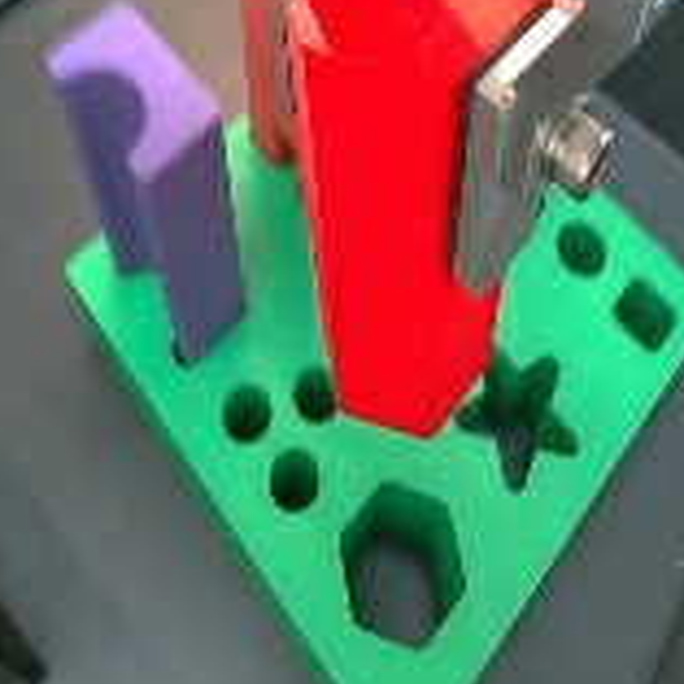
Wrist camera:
### Along the viewing direction, how far away is the board at (x=603, y=398)?
about 31.3 cm

### Distance of the point at (x=58, y=254) from the lens?
about 38.9 cm

### From the camera's point of view, which is nearer: the point at (x=220, y=307) or the point at (x=437, y=307)?
the point at (x=437, y=307)

### Give me the depth of the point at (x=524, y=6).
about 10.8 cm

### If I'm looking through this camera, how far away is the point at (x=677, y=337)?
about 32.6 cm

### So how far away from us is the point at (x=625, y=150) in this picture?
about 43.3 cm

### distance from the point at (x=58, y=67) to the board at (x=603, y=398)?
about 25.2 cm

### What depth would a depth sensor at the camera report for the point at (x=58, y=67)?
about 24.2 cm

